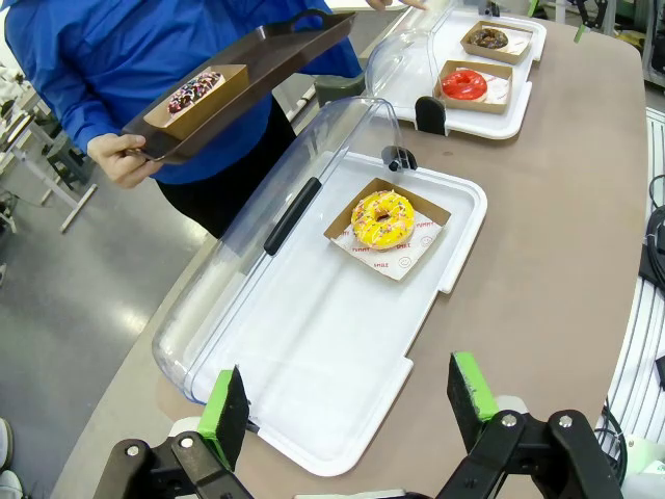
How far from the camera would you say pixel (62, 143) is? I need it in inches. 104.4 inches
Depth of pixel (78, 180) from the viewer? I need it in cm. 286.7 centimeters
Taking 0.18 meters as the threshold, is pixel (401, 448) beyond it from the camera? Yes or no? Yes
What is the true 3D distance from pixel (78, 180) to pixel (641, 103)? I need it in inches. 149.2 inches
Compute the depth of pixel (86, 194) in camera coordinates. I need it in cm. 261.7 centimeters
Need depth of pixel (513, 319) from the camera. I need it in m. 0.444 meters
